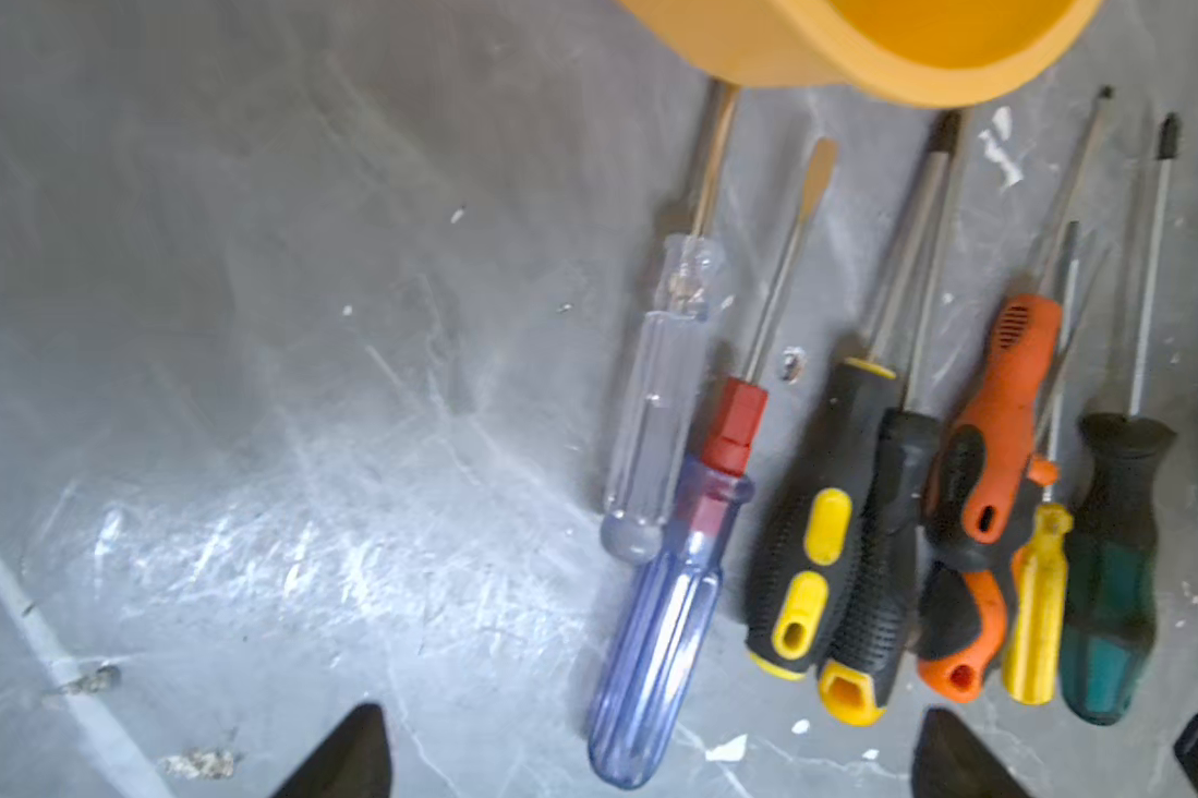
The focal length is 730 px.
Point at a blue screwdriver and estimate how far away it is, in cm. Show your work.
Position in the image: (667, 619)
Endpoints: (609, 782), (832, 141)
Size in pixels = √((832 - 609)² + (782 - 141)²) = 679 px
Actual size ≈ 16.7 cm
Depth = focal length · actual size / size in pixels = 730 · 16.7 / 679 = 18.0 cm
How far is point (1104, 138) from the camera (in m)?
0.26
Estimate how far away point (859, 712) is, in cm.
21.2
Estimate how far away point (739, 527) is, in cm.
21.3
